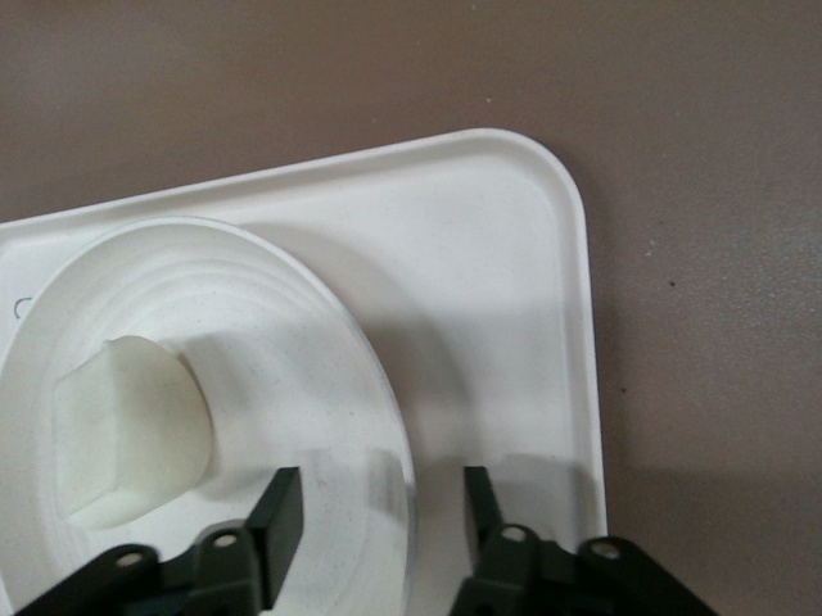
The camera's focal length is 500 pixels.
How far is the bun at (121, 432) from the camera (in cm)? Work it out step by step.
Physical size ≈ 5.9 cm
Opposite edges: (86, 361), (159, 506)
Apparent size = sqrt((159 - 86)^2 + (506 - 361)^2) = 162 px
Depth = focal length * physical size / apparent size = 500 * 5.9 / 162 = 18.2 cm
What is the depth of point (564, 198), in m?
0.158
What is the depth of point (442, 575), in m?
0.171
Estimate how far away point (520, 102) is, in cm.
17.1
